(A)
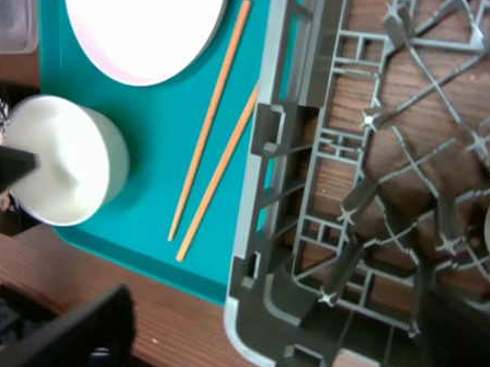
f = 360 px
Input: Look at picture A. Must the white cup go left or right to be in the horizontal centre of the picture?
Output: right
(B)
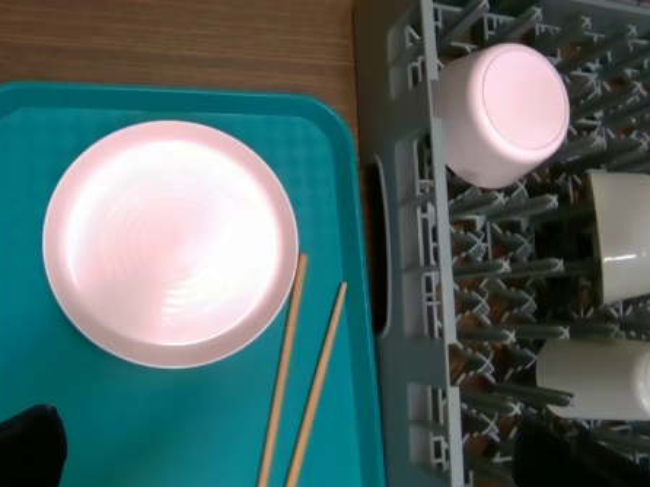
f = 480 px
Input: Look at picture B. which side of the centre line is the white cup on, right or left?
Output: right
